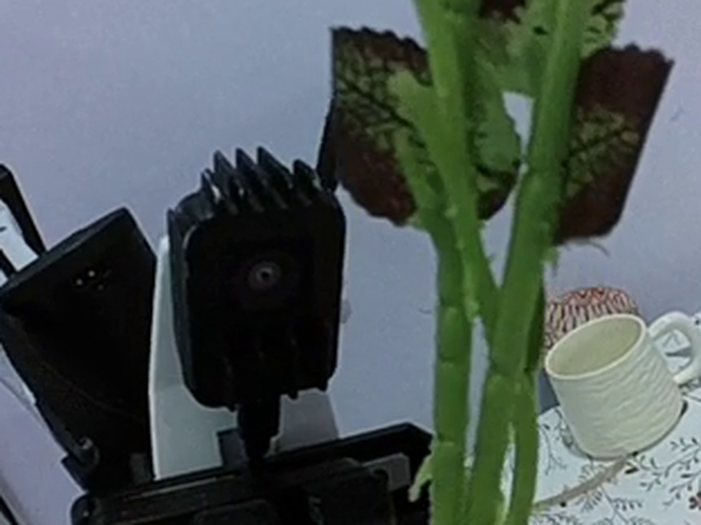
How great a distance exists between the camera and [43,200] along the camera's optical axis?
26.92 inches

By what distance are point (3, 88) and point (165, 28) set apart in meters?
0.165

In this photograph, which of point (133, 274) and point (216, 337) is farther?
point (133, 274)

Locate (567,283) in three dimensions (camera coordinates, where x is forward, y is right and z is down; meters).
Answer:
(0.765, 0.222, 0.023)

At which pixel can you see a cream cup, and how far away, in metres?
(614, 380), 0.566 metres

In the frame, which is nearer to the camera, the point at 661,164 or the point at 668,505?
the point at 668,505

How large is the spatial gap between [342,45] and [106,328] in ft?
0.599

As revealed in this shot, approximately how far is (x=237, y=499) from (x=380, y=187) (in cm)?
11.6

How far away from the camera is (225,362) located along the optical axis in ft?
0.537

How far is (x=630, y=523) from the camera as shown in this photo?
1.673ft

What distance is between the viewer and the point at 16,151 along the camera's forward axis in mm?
671

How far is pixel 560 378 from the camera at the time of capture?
1.925 ft

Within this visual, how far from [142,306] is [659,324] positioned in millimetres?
478

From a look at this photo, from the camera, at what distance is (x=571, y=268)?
76.2cm

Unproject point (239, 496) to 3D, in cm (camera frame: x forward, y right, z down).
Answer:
(17.2, -2.7, 5.4)

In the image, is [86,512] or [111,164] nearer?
[86,512]

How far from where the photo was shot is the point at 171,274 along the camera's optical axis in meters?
0.169

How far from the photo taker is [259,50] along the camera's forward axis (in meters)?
0.680
